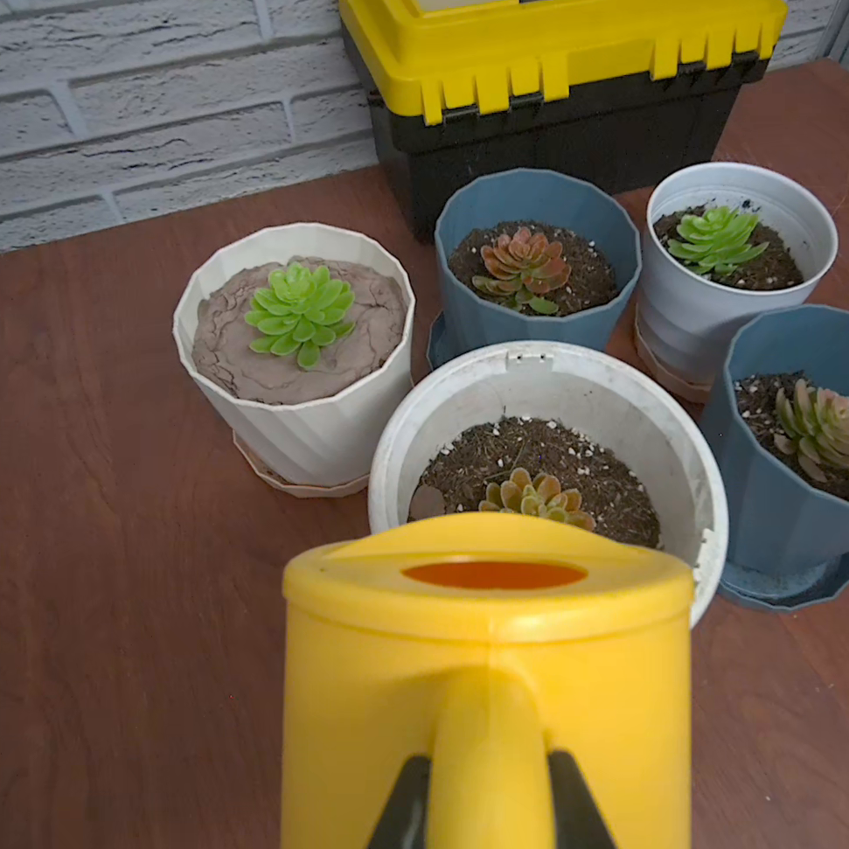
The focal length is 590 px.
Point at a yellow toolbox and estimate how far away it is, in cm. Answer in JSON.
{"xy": [566, 45], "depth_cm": 45.7}
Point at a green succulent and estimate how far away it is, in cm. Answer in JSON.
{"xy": [303, 300], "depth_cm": 34.5}
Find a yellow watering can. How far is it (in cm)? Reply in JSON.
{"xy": [490, 660], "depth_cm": 8.2}
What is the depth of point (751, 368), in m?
0.397
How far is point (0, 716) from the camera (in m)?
0.346
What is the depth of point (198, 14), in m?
0.499
